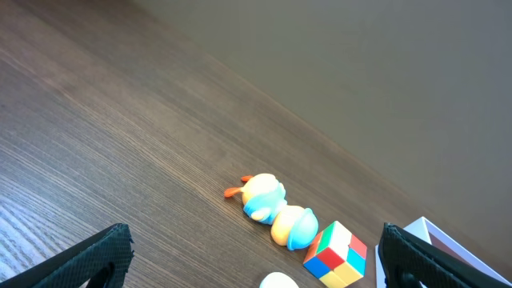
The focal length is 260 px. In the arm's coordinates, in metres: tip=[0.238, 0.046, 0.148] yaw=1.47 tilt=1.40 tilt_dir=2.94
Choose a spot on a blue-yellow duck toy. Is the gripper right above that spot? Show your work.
Blue-yellow duck toy: at (292, 220)
Where the gripper would land: below the image
Error right in the image ≈ 0.122 m
Error up in the image ≈ 0.130 m
Image right, in the arm's axes = (cos(yaw), sin(yaw)) = (cos(1.47), sin(1.47)) = (0.101, 0.995)
Image up, in the arm's axes = (-sin(yaw), cos(yaw)) = (-0.995, 0.101)
Move = error right × image right + error up × image up = 0.122 × (0.101, 0.995) + 0.130 × (-0.995, 0.101) = (-0.117, 0.135) m
Target = tip + move = (0.238, 0.046) + (-0.117, 0.135) = (0.121, 0.181) m
Length of the move = √((-0.117)² + 0.135²) = 0.179 m
Lined up (within 0.02 m)? 0.179 ≥ 0.02, so no
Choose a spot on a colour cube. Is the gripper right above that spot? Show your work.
Colour cube: at (334, 261)
Where the gripper would land: below the image
Error right in the image ≈ 0.174 m
Error up in the image ≈ 0.094 m
Image right, in the arm's axes = (cos(yaw), sin(yaw)) = (cos(1.47), sin(1.47)) = (0.101, 0.995)
Image up, in the arm's axes = (-sin(yaw), cos(yaw)) = (-0.995, 0.101)
Move = error right × image right + error up × image up = 0.174 × (0.101, 0.995) + 0.094 × (-0.995, 0.101) = (-0.076, 0.183) m
Target = tip + move = (0.238, 0.046) + (-0.076, 0.183) = (0.162, 0.229) m
Length of the move = √((-0.076)² + 0.183²) = 0.198 m
Lined up (within 0.02 m)? 0.198 ≥ 0.02, so no
